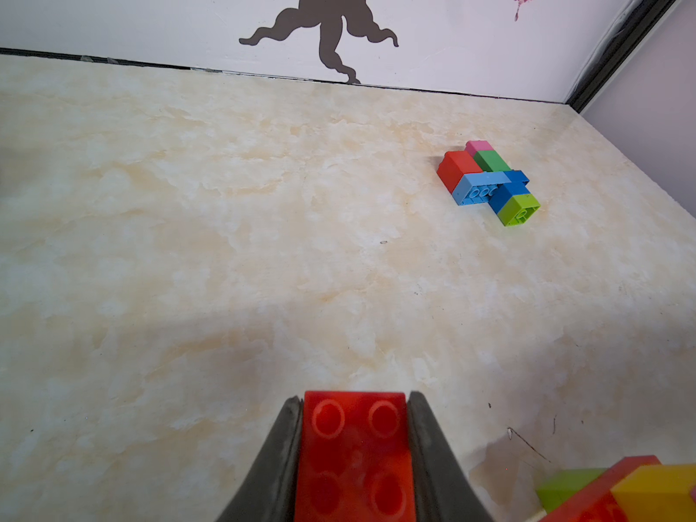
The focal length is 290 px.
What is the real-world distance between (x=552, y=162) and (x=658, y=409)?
1.154 feet

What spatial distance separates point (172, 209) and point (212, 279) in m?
0.081

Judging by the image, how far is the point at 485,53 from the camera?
1.786ft

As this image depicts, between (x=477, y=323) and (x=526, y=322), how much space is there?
2.15 inches

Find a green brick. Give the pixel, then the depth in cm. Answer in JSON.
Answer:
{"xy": [568, 485], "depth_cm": 19.7}

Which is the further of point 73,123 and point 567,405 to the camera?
point 73,123

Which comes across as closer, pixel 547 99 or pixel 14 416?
pixel 14 416

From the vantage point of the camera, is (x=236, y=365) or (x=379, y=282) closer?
(x=236, y=365)

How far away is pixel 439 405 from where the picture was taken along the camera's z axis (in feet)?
0.744

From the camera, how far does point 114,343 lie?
0.653ft

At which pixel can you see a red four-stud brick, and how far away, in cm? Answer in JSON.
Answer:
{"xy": [354, 456], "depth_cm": 8.1}

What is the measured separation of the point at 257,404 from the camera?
7.86 inches

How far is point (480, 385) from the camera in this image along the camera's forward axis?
243 millimetres

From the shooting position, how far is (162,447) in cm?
17.7

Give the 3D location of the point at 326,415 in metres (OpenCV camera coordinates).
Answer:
(-0.006, 0.041, 0.085)

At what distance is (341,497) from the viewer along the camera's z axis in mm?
75

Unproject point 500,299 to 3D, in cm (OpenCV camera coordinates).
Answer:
(15.4, 3.5, 29.6)

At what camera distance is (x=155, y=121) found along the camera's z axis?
0.319 metres

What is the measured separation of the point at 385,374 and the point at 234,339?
0.385ft
